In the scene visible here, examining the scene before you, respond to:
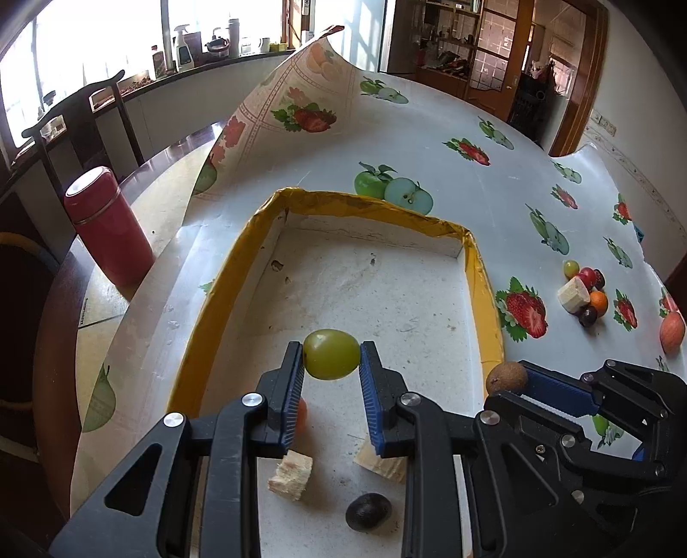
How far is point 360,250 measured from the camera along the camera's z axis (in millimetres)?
242

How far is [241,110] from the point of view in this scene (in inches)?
10.47

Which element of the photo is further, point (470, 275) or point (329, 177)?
point (329, 177)

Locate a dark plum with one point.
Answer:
(368, 512)

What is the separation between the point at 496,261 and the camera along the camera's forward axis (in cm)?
24.8

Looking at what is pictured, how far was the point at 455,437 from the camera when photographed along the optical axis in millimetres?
64

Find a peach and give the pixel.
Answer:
(672, 329)

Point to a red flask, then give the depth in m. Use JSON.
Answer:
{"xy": [107, 228], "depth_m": 0.187}

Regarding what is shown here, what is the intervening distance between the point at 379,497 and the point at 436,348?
0.386ft

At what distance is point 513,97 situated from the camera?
140.0 centimetres

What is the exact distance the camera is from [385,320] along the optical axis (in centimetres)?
20.2

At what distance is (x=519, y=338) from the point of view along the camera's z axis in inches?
7.73

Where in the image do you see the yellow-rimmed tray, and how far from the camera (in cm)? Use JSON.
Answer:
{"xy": [369, 205], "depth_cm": 23.0}

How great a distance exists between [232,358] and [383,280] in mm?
139

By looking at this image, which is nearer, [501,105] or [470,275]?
[470,275]

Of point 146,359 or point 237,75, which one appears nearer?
point 146,359

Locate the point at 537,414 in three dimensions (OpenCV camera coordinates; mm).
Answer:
(89, 57, 75)

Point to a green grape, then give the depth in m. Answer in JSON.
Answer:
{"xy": [332, 354], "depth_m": 0.110}

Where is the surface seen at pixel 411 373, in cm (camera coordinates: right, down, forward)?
(5.9, 6.6, 17.6)

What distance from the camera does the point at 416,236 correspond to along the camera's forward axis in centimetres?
24.0

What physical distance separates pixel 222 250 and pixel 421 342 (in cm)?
19.6

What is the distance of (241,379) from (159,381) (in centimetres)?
6.8
